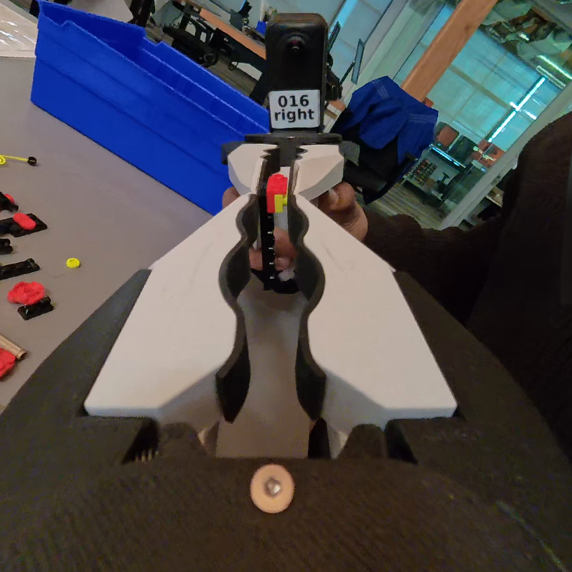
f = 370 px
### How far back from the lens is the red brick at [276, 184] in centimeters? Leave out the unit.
14.4

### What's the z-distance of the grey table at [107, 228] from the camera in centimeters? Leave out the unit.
29.8

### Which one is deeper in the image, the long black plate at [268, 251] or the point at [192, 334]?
long black plate at [268, 251]

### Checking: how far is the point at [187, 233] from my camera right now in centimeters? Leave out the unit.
35.8

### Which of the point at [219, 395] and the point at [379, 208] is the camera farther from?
point at [379, 208]

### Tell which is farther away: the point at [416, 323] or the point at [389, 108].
point at [389, 108]

